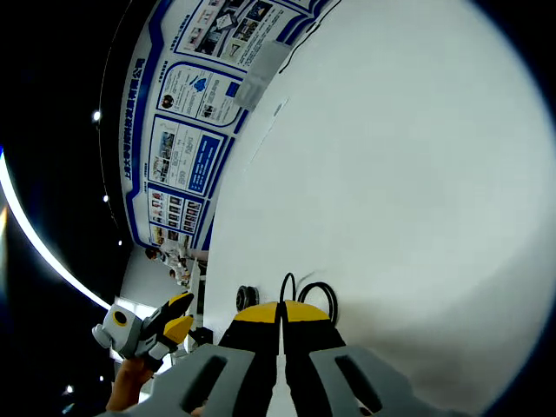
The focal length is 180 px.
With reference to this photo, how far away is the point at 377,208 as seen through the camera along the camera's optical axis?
0.346ft

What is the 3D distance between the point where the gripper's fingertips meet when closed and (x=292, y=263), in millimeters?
53

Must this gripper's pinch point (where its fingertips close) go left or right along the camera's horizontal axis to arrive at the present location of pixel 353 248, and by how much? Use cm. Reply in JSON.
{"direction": "right", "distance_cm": 4.4}

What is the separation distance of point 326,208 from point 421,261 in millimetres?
94

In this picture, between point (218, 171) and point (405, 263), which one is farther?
point (218, 171)

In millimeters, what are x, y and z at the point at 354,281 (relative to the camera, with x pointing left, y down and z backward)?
(-47, 42, -105)

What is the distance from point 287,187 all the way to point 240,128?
7.061ft

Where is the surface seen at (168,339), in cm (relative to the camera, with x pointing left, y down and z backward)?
(15.0, 16.6, -17.0)

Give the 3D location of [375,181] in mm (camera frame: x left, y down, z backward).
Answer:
(-64, -23, -112)

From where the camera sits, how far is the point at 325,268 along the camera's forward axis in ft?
0.44

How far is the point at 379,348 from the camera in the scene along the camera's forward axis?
0.07m

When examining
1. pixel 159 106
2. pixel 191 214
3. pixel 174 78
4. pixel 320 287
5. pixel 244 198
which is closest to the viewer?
pixel 320 287

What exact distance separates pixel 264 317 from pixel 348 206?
0.313ft

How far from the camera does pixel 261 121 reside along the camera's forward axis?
1.883 ft

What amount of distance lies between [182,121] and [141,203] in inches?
72.54

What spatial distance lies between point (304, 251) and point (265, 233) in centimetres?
10.4

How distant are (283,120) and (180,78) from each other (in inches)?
80.20

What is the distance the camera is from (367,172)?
0.396 ft

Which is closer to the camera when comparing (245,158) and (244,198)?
(244,198)

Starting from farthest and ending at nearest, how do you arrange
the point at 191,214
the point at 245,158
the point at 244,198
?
the point at 191,214 > the point at 245,158 > the point at 244,198

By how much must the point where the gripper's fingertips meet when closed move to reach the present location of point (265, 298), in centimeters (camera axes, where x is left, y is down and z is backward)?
(2.3, 3.8, -8.0)

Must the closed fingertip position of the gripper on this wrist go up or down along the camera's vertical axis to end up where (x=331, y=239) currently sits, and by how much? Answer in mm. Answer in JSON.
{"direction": "up", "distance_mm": 43}

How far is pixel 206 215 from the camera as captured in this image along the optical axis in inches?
120.81

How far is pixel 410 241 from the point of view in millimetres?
79

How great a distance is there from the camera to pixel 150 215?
2.87m

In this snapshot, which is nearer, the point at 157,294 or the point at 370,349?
the point at 370,349

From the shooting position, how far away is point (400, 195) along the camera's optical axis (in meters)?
0.09
